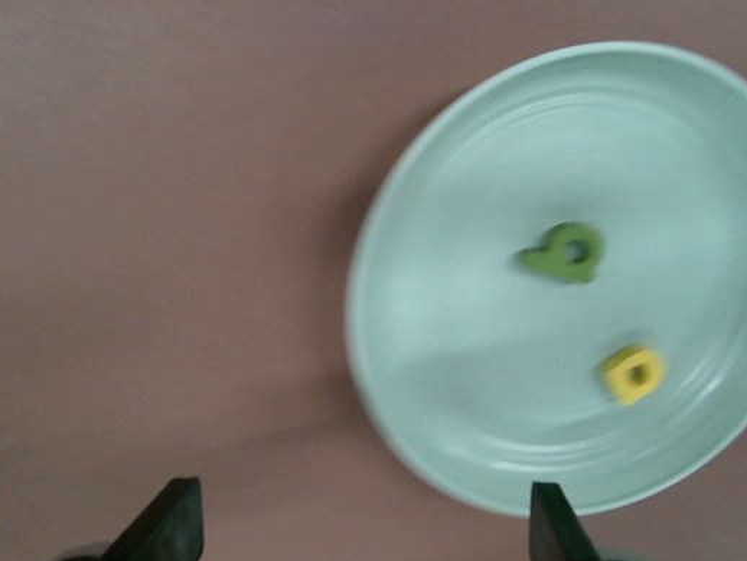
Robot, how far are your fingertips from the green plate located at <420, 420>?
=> about 82mm
